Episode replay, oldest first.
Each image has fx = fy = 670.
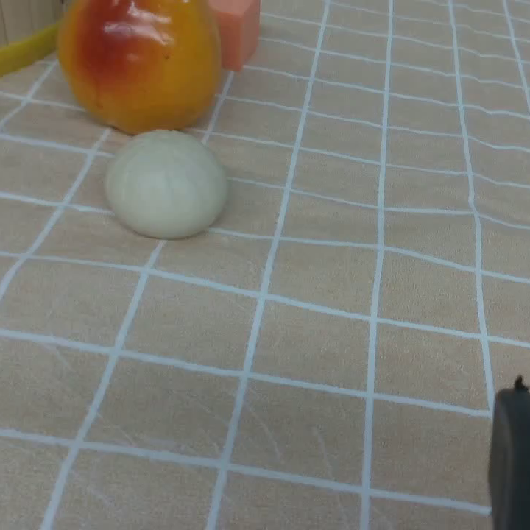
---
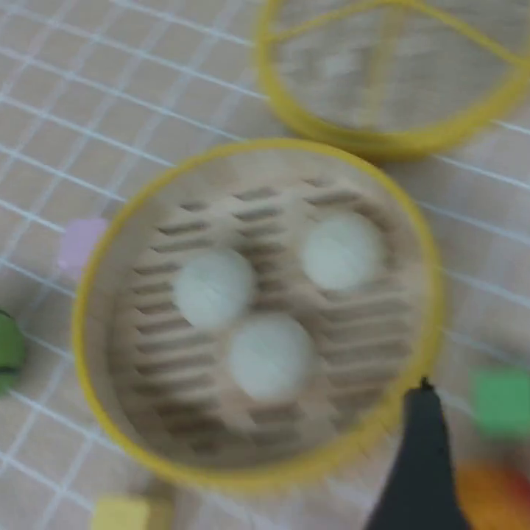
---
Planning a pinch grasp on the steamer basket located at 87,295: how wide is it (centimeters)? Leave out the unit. 22.2
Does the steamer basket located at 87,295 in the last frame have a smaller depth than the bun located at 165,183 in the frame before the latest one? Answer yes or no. No.
